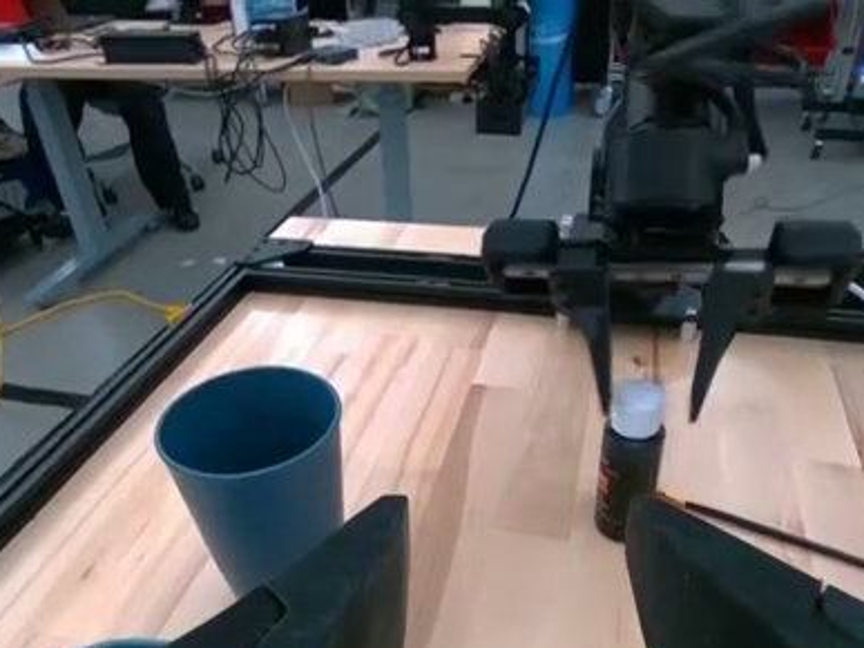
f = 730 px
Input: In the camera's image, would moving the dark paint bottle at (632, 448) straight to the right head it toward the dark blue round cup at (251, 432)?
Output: no
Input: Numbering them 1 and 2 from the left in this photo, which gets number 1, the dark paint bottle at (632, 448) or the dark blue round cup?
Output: the dark blue round cup
